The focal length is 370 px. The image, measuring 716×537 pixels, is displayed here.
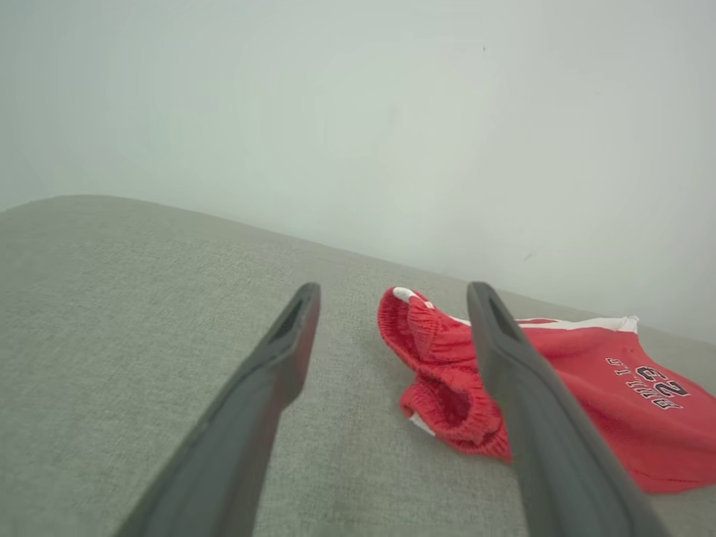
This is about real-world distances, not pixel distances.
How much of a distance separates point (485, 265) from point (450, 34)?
331mm

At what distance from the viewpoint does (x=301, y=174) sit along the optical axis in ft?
1.752

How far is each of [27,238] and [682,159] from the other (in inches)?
30.70

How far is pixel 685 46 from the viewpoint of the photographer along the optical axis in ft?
1.387

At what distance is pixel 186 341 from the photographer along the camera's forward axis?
9.10 inches

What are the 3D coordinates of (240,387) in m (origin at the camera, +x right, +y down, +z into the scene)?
(-0.023, 0.024, 0.073)

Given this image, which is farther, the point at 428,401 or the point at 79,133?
the point at 79,133

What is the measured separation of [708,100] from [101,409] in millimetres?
736

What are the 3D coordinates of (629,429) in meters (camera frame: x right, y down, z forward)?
(0.166, 0.099, 0.196)

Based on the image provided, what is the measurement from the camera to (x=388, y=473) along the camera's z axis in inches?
7.12

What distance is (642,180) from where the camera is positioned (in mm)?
497

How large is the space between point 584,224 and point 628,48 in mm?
241

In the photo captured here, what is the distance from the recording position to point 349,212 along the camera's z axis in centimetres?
55.3

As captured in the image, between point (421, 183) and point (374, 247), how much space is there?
124 mm

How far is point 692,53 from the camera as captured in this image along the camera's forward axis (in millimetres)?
425

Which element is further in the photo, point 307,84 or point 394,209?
point 394,209

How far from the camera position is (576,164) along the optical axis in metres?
0.497

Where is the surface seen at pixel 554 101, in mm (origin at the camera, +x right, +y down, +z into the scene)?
(267, -228, 467)

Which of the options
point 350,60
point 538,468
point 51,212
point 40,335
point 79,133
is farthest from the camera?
point 79,133

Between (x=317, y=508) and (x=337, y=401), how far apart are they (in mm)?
61

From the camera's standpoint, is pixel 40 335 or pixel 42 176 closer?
pixel 40 335

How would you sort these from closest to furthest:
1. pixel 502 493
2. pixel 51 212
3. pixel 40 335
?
pixel 502 493 < pixel 40 335 < pixel 51 212

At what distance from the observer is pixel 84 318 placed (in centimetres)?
23.2
